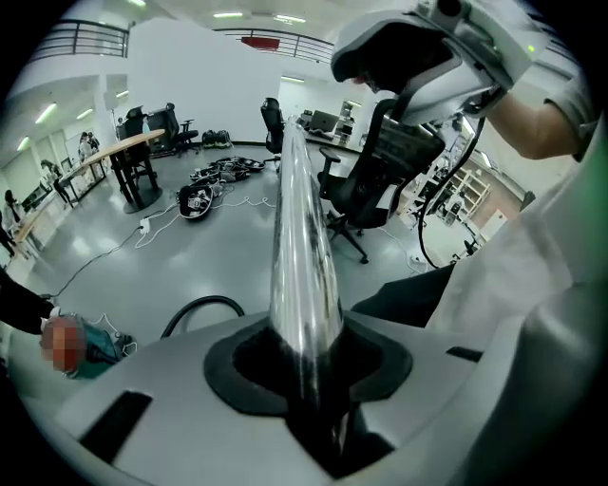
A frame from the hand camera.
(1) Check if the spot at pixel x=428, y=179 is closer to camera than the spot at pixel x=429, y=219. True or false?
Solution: True.
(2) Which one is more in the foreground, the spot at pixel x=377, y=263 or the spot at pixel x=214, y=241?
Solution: The spot at pixel x=214, y=241.
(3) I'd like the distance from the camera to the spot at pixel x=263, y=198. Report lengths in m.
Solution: 1.59 m.
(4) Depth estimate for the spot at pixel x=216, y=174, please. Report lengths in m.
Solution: 1.58 m.
